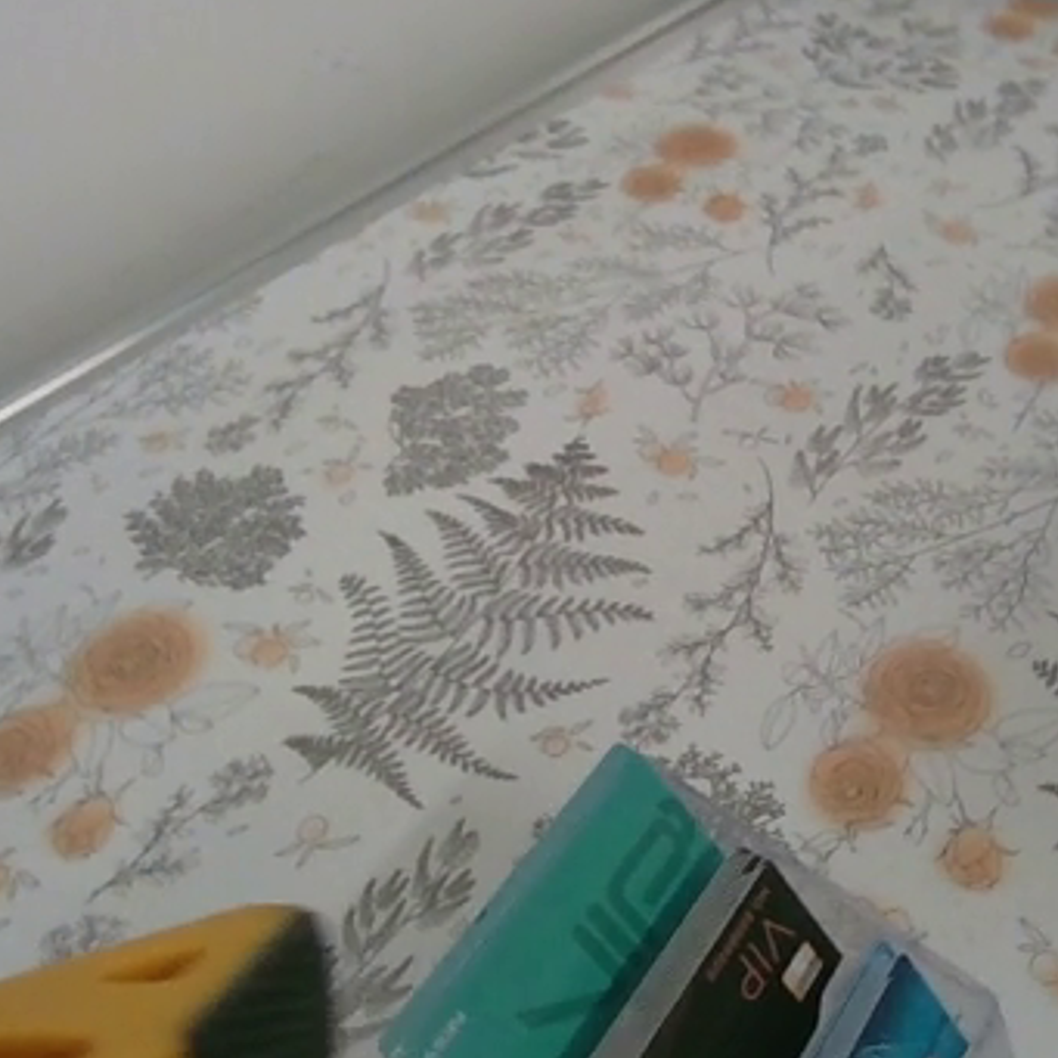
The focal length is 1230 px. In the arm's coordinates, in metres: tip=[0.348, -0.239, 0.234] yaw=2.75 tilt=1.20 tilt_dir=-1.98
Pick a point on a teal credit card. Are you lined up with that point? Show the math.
Teal credit card: pixel (494, 1034)
Spot straight below the gripper: below the picture
Gap right in the picture ≈ -0.043 m
Gap up in the picture ≈ 0.055 m
Picture right, in the arm's axes = (cos(yaw), sin(yaw)) = (cos(2.75), sin(2.75)) = (-0.924, 0.382)
Picture up, in the arm's axes = (-sin(yaw), cos(yaw)) = (-0.382, -0.924)
Move = gap right * picture right + gap up * picture up = -0.043 * (-0.924, 0.382) + 0.055 * (-0.382, -0.924) = (0.019, -0.067) m
New position = tip + move = (0.348, -0.239) + (0.019, -0.067) = (0.367, -0.306) m
Length of the move = sqrt(0.019^2 + (-0.067)^2) = 0.070 m
Lined up (within 0.02 m)? 0.070 >= 0.02, so no
